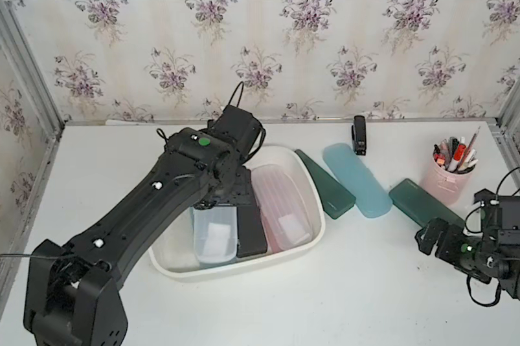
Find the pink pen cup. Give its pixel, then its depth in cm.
(453, 160), 101.5 cm
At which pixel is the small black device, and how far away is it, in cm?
(359, 132), 117.0 cm
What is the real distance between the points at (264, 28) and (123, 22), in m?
0.31
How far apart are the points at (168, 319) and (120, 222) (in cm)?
68.1
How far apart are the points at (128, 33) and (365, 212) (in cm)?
66.6
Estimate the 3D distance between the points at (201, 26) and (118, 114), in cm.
34.9
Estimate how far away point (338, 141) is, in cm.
119.7
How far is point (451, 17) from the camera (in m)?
1.06
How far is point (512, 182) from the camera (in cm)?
112.7
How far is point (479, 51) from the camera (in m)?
1.13
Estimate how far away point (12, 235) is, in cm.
106.1
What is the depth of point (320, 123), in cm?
125.8
